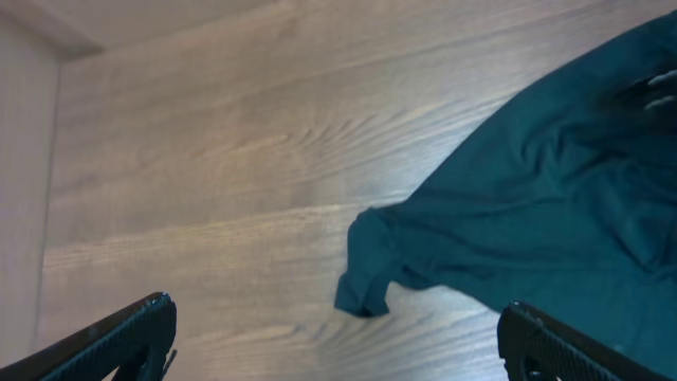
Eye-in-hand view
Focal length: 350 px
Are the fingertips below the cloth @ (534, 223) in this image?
Yes.
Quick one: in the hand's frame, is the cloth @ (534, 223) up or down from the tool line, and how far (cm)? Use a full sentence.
For the arm to point straight at the cloth @ (534, 223), its up/down shift in the tool frame is 14.9 cm down.
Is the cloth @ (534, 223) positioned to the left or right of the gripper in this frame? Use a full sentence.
To line up with the cloth, the gripper must shift right.
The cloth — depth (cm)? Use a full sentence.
The distance between the lens and the cloth is 42.1 cm.
